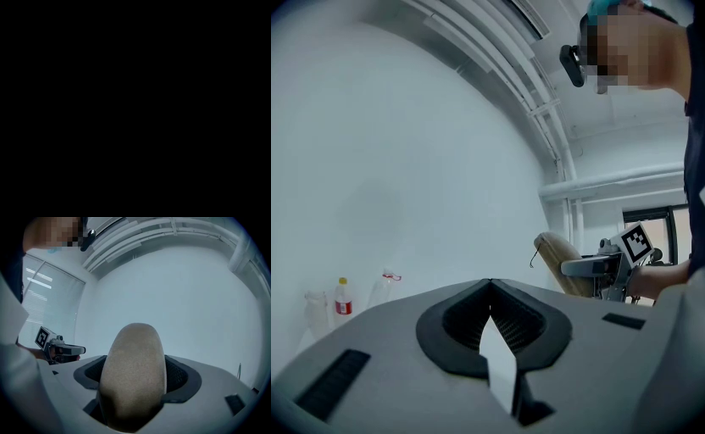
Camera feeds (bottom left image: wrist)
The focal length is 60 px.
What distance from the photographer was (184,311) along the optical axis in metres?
0.53

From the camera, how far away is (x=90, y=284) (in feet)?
4.09

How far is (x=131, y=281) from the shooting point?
0.87 metres

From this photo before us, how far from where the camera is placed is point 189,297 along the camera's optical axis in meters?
0.51

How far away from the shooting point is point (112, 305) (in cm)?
95.3

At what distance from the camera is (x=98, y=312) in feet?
3.56

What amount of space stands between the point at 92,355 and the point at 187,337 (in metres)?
1.42

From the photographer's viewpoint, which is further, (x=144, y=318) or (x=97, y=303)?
(x=97, y=303)

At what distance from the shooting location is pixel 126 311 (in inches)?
32.07

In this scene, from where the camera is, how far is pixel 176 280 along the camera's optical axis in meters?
0.59

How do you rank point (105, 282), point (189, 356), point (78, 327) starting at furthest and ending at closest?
point (105, 282), point (78, 327), point (189, 356)

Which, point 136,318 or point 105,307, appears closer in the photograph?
point 136,318

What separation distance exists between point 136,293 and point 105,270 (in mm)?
1492

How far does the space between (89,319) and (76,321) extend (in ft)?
0.92

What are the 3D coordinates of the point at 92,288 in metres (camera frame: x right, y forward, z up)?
(-1.073, 1.287, 0.880)

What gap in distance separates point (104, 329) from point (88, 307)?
0.78 m

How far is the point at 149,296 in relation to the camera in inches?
27.89

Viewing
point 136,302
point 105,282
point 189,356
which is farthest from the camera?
point 105,282

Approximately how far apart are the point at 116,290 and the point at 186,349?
1.23m

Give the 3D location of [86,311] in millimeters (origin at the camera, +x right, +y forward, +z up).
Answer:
(-1050, 1167, 280)

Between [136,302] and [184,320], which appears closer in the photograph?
[184,320]

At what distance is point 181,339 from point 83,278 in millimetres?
2142

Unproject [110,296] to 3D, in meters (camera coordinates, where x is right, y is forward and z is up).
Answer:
(-0.423, 1.008, 0.471)
